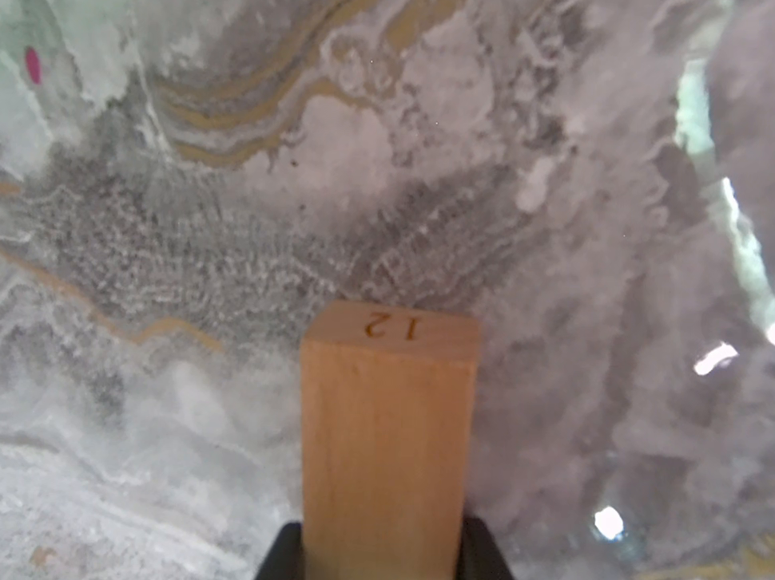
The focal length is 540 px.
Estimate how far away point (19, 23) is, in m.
0.089
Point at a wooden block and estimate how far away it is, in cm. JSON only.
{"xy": [388, 364], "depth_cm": 7.4}
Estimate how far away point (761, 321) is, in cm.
7.4
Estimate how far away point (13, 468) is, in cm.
12.1
